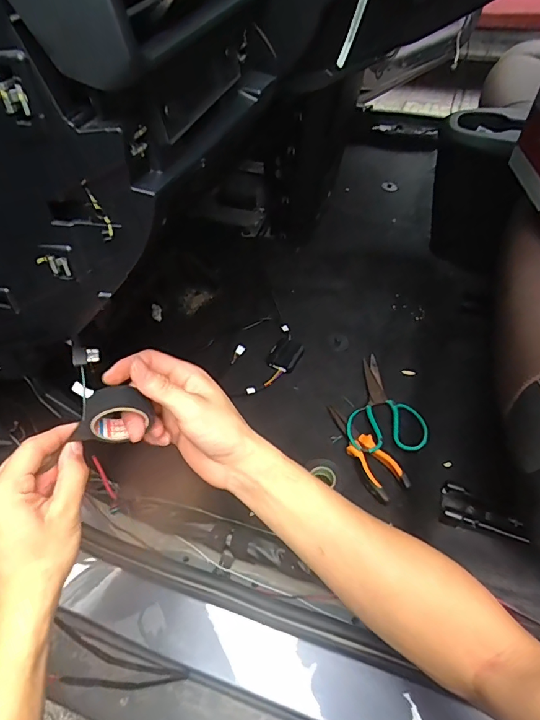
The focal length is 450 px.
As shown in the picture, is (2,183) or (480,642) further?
(480,642)

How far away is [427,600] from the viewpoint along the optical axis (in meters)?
0.338

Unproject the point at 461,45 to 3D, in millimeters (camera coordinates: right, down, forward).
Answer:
(744, -1221, 1761)

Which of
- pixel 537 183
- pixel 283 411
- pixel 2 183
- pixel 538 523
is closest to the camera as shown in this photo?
pixel 2 183

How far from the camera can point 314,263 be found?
36.50 inches

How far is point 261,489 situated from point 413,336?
59.2cm

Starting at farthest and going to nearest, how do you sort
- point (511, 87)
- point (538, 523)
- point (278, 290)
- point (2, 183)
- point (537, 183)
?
point (511, 87) → point (278, 290) → point (537, 183) → point (538, 523) → point (2, 183)

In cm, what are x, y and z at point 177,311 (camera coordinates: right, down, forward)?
(-19.0, -9.8, 92.9)

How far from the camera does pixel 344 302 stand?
0.904 meters

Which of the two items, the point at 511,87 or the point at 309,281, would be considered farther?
the point at 511,87

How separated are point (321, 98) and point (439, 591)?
2.160 ft

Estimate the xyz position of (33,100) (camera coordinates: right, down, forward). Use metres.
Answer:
(-0.105, -0.115, 0.200)

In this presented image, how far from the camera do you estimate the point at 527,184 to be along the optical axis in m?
0.544

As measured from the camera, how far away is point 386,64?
1585 mm

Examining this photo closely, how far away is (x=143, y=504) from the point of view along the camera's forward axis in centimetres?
59.0

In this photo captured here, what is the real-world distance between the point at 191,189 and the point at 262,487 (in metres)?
0.710

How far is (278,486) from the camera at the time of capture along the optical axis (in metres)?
0.359

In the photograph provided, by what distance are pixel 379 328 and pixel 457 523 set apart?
1.402 ft

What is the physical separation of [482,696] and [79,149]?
0.427 metres

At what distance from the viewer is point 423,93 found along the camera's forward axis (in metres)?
2.344

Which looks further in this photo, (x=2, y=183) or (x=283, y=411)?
(x=283, y=411)

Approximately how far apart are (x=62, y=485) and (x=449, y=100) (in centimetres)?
258.1

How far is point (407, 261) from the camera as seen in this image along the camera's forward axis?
923mm
